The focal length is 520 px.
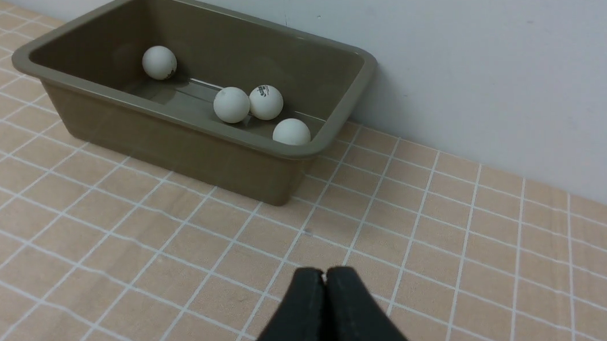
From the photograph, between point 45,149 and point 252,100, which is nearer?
point 45,149

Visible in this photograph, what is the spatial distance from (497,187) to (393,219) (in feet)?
0.462

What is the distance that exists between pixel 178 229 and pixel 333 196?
15.3cm

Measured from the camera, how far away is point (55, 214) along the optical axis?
0.449m

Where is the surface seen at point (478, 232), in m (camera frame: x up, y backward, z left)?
(-0.060, -0.505, -0.170)

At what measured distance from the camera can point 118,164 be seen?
51.1 centimetres

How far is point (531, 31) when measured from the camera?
50.3 cm

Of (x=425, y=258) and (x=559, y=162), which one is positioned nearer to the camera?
(x=425, y=258)

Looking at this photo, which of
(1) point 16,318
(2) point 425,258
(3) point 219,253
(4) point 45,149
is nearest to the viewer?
(1) point 16,318

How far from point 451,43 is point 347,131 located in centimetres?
15.1

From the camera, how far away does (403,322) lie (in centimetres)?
40.9

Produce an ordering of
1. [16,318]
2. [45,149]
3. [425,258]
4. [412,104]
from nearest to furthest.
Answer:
[16,318] < [425,258] < [45,149] < [412,104]

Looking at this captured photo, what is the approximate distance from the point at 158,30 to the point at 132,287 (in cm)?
35.5

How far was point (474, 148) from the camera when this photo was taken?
23.48 inches

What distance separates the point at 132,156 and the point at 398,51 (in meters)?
0.300

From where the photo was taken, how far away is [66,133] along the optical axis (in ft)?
1.764

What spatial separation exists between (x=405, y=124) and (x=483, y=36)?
136 mm

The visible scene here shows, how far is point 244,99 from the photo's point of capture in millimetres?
574

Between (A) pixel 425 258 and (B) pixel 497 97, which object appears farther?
(B) pixel 497 97

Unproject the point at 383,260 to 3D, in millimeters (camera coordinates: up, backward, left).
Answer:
(-80, -459, -71)

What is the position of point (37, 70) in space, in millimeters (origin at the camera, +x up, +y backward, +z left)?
(87, -458, 232)

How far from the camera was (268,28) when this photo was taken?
590mm

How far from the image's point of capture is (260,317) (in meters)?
0.396
